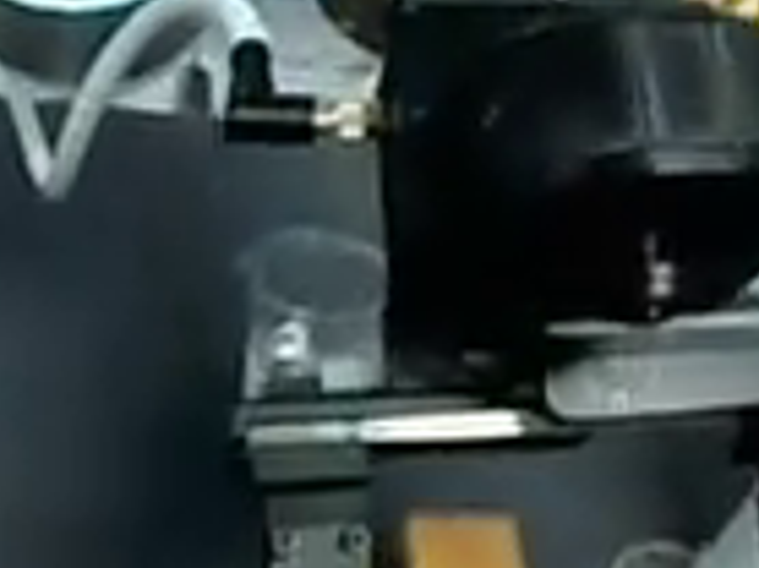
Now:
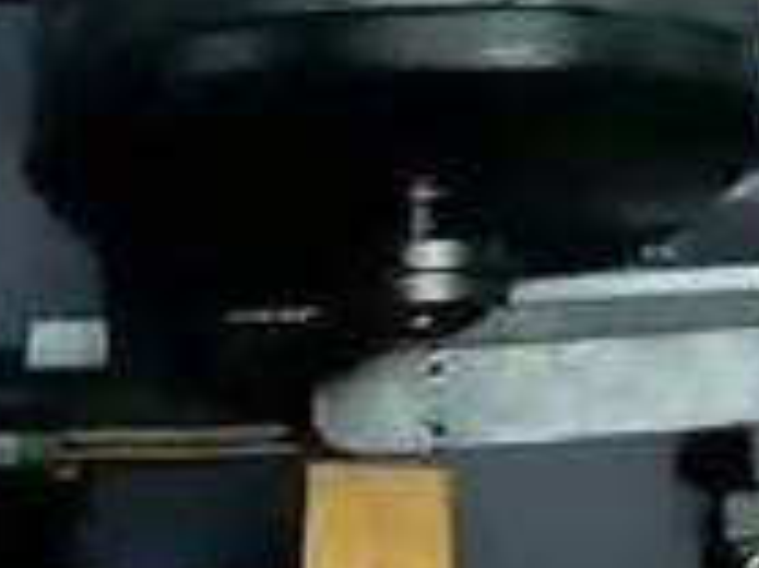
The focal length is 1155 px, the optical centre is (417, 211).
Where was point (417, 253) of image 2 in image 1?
[655, 272]
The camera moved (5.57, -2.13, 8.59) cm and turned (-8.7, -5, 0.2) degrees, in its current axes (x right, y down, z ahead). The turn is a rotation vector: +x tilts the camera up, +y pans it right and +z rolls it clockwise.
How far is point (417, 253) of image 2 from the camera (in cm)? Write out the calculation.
Match in image 1: (655, 272)
Lens distortion: small
Without the rotation = (655, 272) rotated by (8.7, 5, -0.2) degrees = (763, 94)
Parallax in x = 763 - 417 = 346 px
Pixels from centre = 763 - 417 = 346 px
Depth = (focal length * move right - pixels from centre * move ahead) / parallax = (1155 * 5.57 - 346 * 8.59) / 346 = (6433.35 - 2972.14) / 346 = 3461.21 / 346 = 10.0 cm
